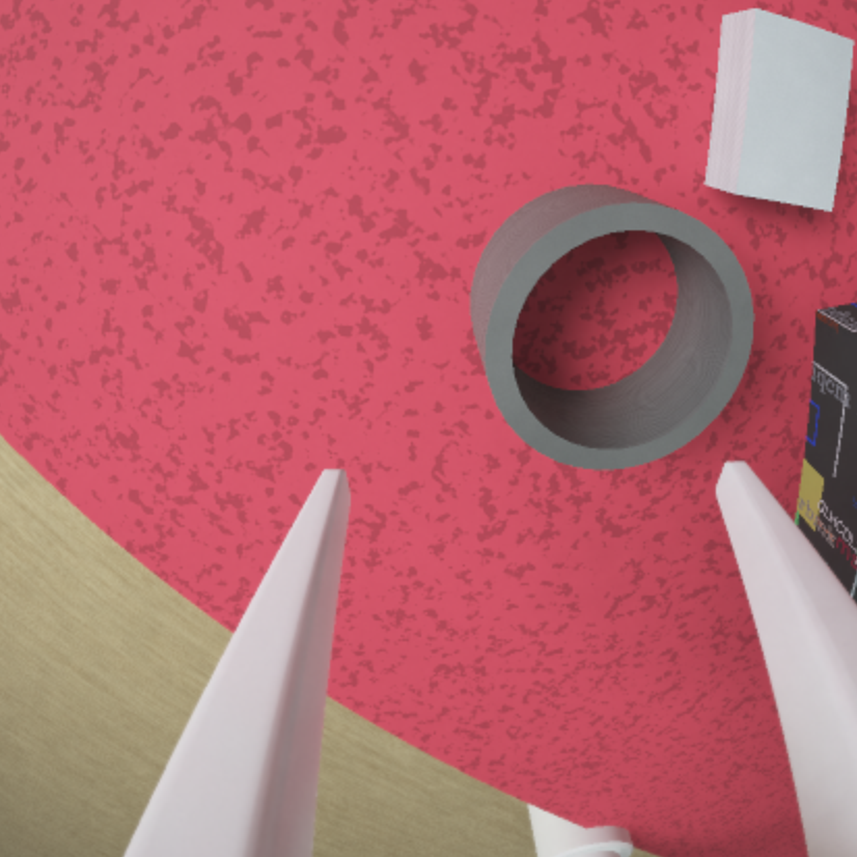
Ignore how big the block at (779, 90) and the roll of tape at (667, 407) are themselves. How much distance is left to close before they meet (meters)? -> 0.020 meters.
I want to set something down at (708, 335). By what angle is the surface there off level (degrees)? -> 90 degrees.
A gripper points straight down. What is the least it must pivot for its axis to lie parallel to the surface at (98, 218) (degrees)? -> 90 degrees.
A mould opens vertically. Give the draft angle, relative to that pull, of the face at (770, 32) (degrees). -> 90 degrees.
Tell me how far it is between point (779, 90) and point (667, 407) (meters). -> 0.124 meters.
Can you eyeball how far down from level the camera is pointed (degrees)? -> 61 degrees.
